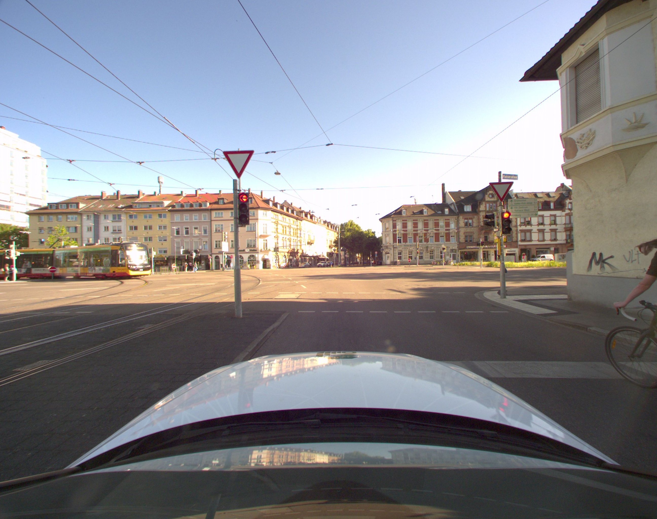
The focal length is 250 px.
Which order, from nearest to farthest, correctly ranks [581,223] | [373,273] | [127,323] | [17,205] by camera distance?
[127,323], [581,223], [373,273], [17,205]

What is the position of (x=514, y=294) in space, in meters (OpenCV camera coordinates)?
(7.08, 1.38, 9.57)

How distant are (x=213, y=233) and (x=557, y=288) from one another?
61.4 meters

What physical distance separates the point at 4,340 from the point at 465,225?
213 ft

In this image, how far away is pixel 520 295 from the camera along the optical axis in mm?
9223

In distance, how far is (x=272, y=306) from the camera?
7658mm

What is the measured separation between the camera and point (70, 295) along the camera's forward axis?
12.1 meters

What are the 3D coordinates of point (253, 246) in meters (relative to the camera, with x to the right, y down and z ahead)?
(-18.87, -2.66, 58.25)

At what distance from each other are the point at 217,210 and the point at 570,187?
204ft

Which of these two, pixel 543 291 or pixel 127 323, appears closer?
pixel 127 323

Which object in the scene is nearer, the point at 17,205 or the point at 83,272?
the point at 83,272

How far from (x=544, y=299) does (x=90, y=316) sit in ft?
44.4

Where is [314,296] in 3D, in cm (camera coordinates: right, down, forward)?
(-71, 150, 966)

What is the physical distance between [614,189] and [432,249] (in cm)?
5357

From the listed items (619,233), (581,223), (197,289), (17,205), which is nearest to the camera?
(619,233)

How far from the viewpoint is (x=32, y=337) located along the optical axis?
4.78 m

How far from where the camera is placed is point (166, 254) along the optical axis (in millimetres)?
58416

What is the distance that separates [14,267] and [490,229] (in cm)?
7568

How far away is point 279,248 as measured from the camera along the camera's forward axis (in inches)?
2491

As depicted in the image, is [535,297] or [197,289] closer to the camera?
[535,297]

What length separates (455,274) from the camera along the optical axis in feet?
66.5

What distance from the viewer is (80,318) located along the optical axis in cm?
634

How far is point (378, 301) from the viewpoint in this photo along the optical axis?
8.68 meters
